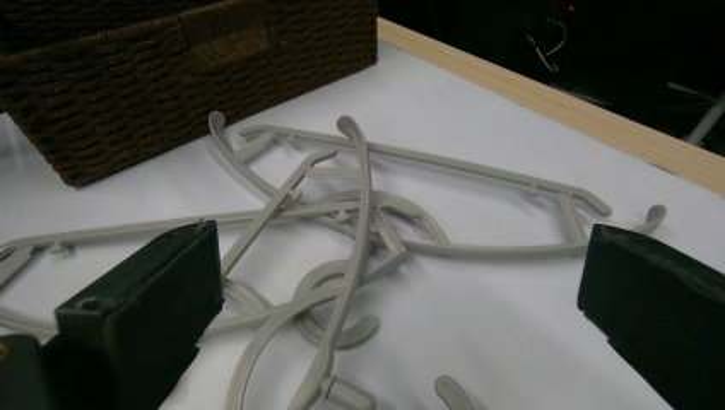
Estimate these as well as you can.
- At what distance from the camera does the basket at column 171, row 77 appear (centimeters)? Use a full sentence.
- The basket at column 171, row 77 sits 34.5cm from the camera.
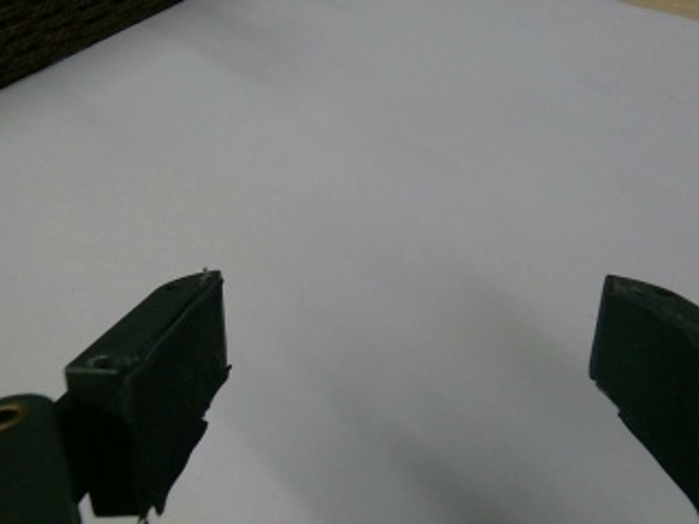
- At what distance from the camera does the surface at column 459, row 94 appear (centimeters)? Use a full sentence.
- The surface at column 459, row 94 sits 27.9cm from the camera.
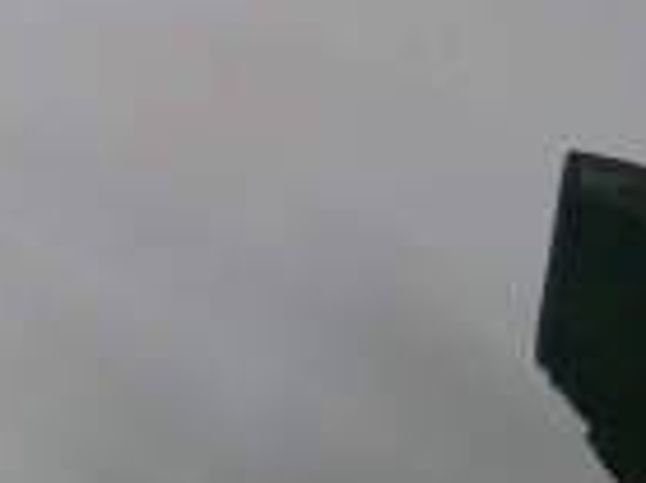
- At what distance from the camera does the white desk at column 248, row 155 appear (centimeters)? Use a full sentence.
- The white desk at column 248, row 155 sits 20.5cm from the camera.
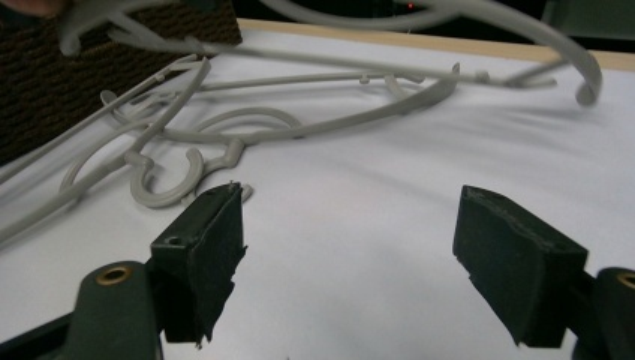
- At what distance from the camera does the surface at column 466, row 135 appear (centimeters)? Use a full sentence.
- The surface at column 466, row 135 sits 27.7cm from the camera.
